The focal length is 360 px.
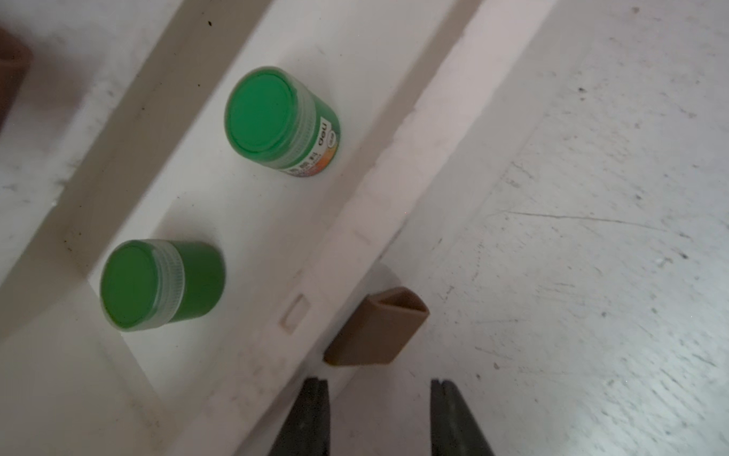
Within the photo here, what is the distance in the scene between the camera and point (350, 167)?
6.33 inches

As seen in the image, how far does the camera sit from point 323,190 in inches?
6.51

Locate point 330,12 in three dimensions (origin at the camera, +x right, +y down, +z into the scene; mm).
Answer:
(-16, -98, 168)

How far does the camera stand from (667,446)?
0.377 feet

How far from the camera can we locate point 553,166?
131 mm

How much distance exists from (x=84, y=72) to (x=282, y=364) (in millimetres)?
88

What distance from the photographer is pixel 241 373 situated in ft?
0.28

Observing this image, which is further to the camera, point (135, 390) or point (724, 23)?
point (135, 390)

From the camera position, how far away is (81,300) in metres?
0.20

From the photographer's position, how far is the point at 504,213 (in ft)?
0.45

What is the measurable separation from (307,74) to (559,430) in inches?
6.80

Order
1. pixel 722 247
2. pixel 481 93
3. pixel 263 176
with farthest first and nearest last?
pixel 263 176, pixel 722 247, pixel 481 93

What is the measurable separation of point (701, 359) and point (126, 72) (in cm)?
19.5

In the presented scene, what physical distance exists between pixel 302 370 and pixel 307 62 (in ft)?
0.45

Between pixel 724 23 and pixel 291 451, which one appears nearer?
pixel 291 451

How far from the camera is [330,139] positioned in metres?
0.16

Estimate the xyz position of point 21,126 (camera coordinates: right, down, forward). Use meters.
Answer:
(-0.088, -0.025, 0.097)

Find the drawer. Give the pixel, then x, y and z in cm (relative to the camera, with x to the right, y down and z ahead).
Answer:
(432, 105), at (1.4, -2.4, 7.2)

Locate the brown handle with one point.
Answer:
[375, 327]
